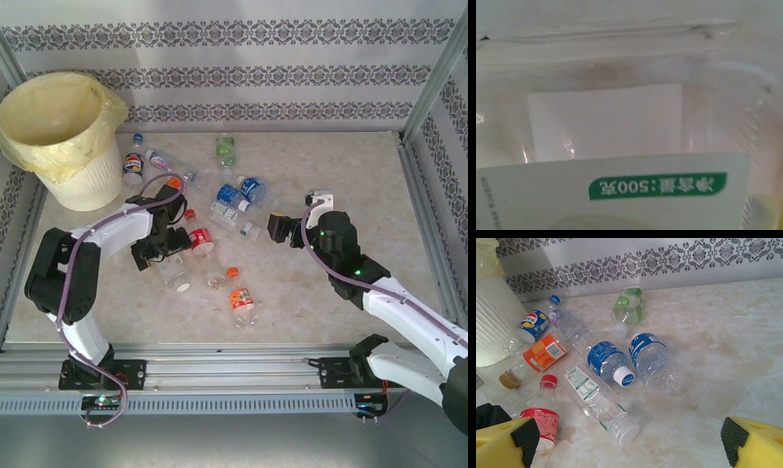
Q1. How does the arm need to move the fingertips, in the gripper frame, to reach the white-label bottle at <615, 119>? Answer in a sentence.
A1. The three-part move needed to put the fingertips on the white-label bottle at <615, 119> is 0.1 cm right, 2.0 cm up and 2.8 cm forward.

